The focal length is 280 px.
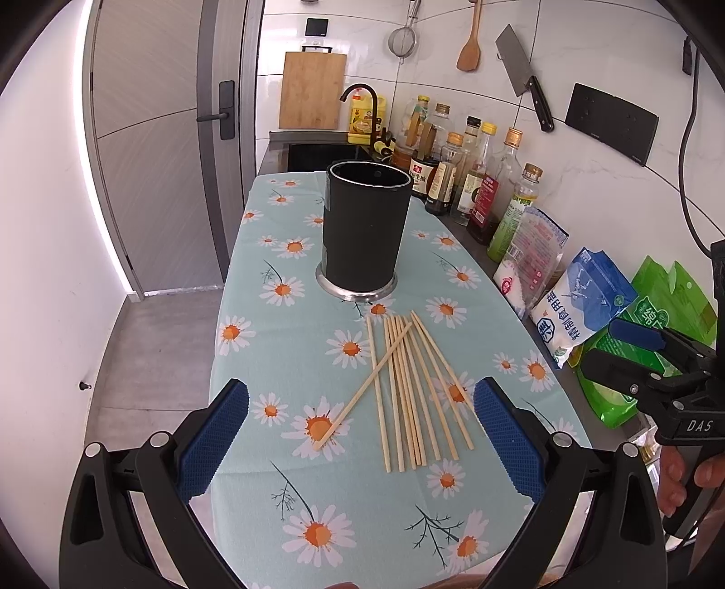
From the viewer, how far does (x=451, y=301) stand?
40.8 cm

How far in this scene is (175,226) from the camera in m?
1.203

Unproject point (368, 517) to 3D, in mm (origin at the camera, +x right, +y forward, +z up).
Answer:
(4, 192, -187)

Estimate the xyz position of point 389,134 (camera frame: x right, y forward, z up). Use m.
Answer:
(0.108, 1.052, 0.729)

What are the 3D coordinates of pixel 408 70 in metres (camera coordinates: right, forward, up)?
(0.176, 0.825, 0.930)

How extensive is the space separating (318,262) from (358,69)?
1034 millimetres

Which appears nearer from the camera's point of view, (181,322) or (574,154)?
(574,154)

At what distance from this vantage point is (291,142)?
1011 mm

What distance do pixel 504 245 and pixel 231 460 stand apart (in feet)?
1.779

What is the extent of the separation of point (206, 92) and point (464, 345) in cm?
132.7

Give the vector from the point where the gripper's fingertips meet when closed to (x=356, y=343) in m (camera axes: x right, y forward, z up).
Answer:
(-0.009, 0.203, -0.013)

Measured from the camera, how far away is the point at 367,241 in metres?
0.328

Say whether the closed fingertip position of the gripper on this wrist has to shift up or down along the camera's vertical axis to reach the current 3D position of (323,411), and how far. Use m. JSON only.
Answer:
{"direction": "down", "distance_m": 0.074}

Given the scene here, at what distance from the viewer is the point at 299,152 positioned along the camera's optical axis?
1031mm

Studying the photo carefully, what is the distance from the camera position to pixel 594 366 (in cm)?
11.5

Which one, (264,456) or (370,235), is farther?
(370,235)

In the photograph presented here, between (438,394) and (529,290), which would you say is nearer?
(438,394)

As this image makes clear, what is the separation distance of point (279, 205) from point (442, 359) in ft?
1.528

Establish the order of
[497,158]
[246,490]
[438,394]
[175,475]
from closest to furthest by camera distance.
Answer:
[175,475] → [246,490] → [438,394] → [497,158]

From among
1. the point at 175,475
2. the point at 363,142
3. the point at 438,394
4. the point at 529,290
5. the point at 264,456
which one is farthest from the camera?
the point at 363,142

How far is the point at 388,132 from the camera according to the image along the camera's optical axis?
3.486 feet

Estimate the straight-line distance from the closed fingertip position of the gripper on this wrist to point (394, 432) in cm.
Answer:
15.9

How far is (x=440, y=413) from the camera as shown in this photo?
0.900 feet

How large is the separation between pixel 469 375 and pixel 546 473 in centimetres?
27.2

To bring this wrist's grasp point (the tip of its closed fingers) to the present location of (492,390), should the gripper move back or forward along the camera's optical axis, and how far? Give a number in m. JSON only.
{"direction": "back", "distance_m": 0.034}

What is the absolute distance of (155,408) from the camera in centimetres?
98.4

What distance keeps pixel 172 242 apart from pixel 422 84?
4.697ft
